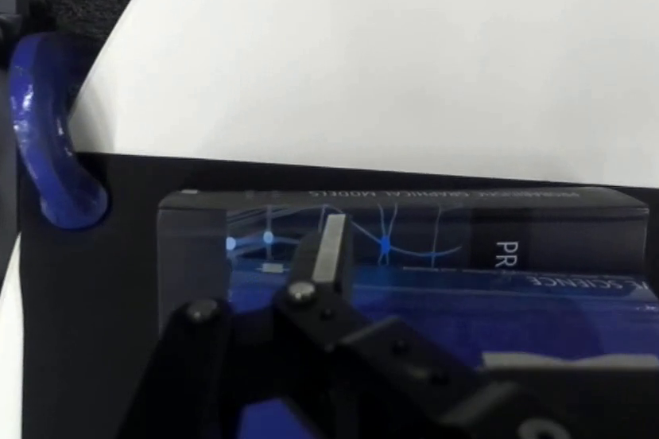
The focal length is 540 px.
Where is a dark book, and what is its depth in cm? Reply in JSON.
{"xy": [571, 229], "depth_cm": 27.1}
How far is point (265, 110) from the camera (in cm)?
28.0
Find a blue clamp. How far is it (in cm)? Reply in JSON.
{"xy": [52, 56], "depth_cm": 24.9}
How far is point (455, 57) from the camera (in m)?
0.30
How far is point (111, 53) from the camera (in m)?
0.26
